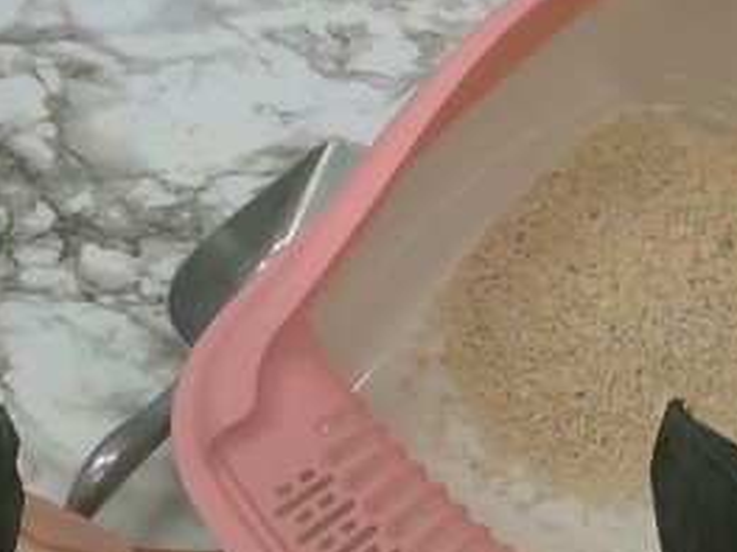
[request] So which is further, the spot at x=477, y=469 or the spot at x=390, y=155?
[reply] spot at x=477, y=469
[request] So which is further, the spot at x=77, y=500 or the spot at x=253, y=245?
[reply] spot at x=253, y=245
[request] So which is further, the spot at x=491, y=368 or the spot at x=458, y=93?
[reply] spot at x=491, y=368
[request] In this picture, how far from the camera is the spot at x=110, y=21 (cm)? Just the number.
[reply] 68.3
[request] What is the distance between the spot at x=477, y=469 and the spot at x=458, y=93, measured point to point (cm)? Just the number.
[reply] 17.0
[request] The spot at x=390, y=155 from the spot at x=110, y=21, distance (cm)? Just the number.
[reply] 32.4
